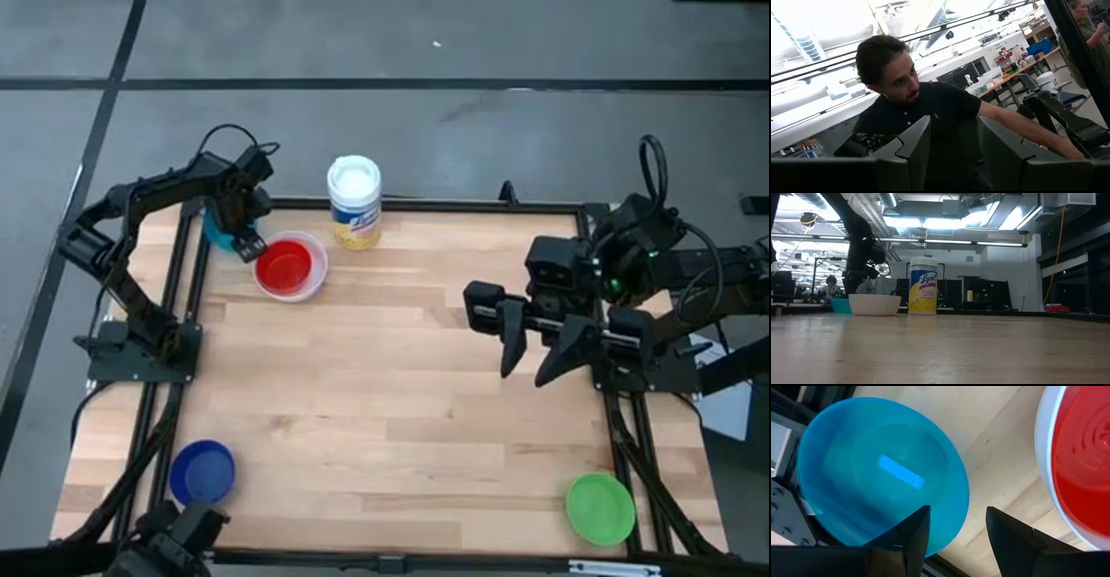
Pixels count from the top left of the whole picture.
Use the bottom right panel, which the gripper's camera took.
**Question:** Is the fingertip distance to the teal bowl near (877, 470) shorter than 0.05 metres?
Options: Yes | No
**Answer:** No

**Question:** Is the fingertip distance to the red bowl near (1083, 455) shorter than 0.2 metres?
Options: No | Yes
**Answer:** Yes

